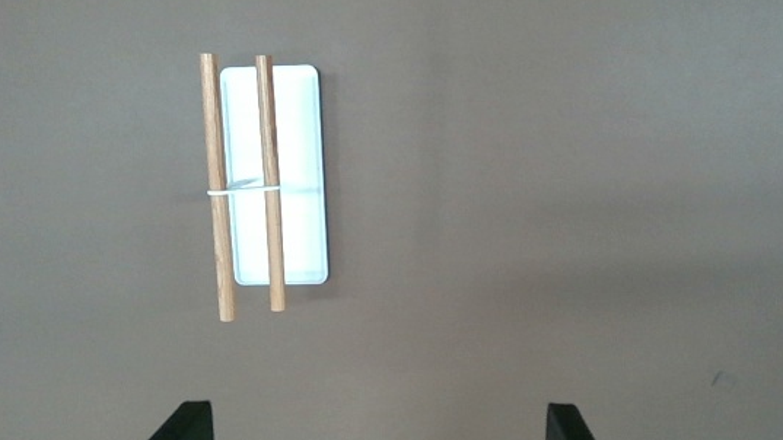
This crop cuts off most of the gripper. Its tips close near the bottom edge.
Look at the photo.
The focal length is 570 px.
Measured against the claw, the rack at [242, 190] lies left.
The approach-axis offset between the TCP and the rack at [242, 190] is 35.6 cm.
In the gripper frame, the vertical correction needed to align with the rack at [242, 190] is 6.2 cm up.
